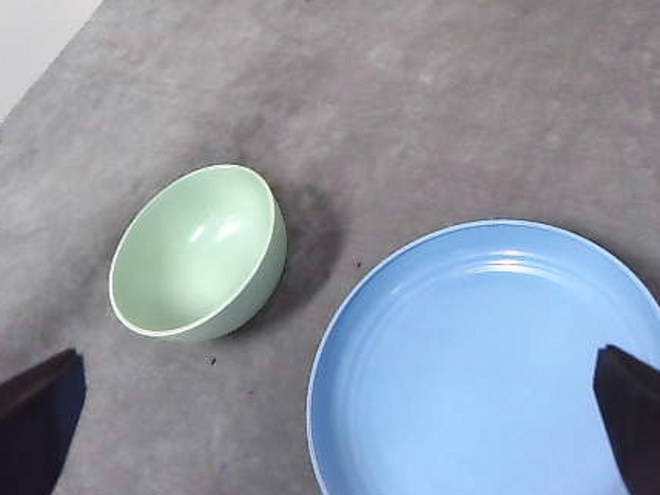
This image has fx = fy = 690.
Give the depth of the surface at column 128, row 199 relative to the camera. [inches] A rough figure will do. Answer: approx. 25 inches
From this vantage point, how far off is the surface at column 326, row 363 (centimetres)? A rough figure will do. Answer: approx. 42 centimetres
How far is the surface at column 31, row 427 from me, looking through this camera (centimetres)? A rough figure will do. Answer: approx. 11 centimetres
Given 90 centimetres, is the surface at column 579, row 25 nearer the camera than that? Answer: yes
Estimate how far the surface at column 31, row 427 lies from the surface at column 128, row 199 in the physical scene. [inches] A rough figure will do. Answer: approx. 22 inches
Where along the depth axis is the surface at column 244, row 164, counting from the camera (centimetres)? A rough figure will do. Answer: approx. 59 centimetres
